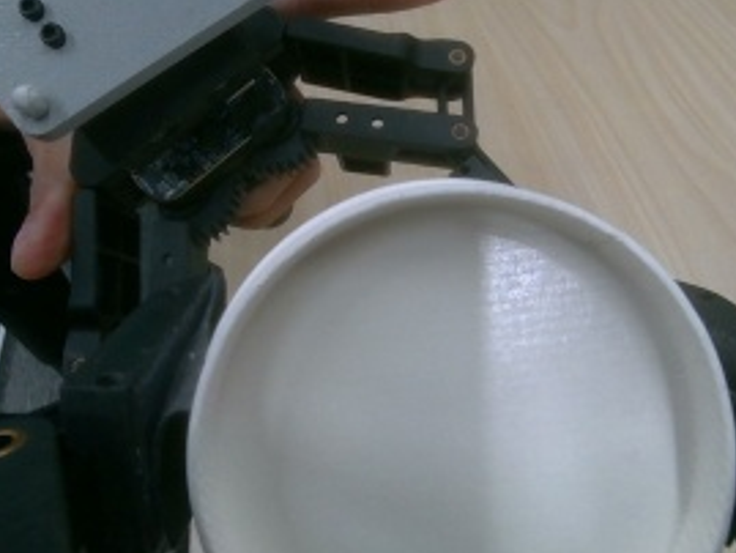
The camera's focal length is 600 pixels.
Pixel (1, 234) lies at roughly 37.6 centimetres from the camera.
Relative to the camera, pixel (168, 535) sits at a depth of 7.2 centimetres.
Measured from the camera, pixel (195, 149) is 16.4 centimetres away.
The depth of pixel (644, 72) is 32.7 centimetres.
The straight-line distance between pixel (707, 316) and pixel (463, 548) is 4.7 centimetres.
